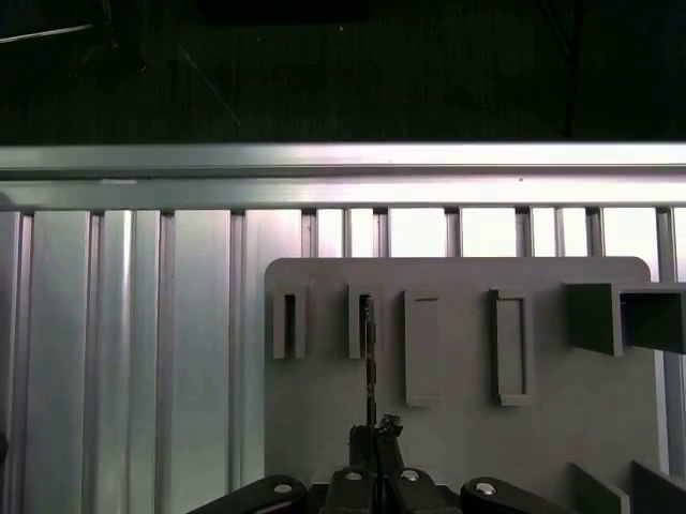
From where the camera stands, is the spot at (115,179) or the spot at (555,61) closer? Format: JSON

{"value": "spot at (115,179)"}

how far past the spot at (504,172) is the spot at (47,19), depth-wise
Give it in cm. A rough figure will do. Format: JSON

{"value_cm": 86}

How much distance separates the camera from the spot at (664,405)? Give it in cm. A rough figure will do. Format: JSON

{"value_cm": 23}

